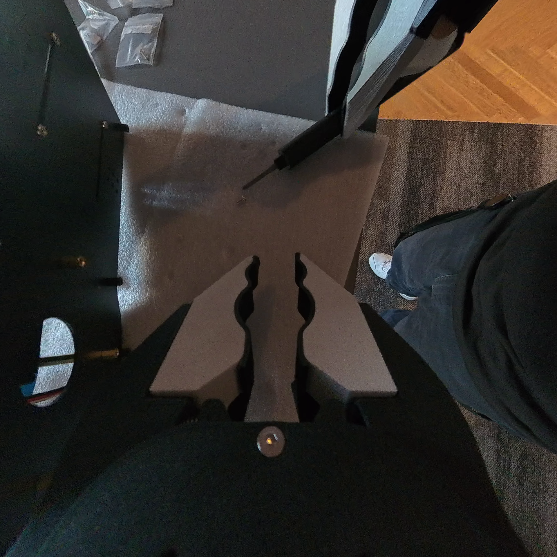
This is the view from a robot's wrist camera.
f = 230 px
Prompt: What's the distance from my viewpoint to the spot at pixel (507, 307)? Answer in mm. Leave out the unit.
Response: 250

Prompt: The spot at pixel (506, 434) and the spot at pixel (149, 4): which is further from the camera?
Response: spot at pixel (506, 434)

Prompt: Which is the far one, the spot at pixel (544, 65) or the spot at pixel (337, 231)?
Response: spot at pixel (544, 65)

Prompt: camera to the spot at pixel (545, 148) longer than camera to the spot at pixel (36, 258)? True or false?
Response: true

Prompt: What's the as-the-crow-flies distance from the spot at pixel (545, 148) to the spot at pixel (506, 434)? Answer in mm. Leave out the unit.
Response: 1364

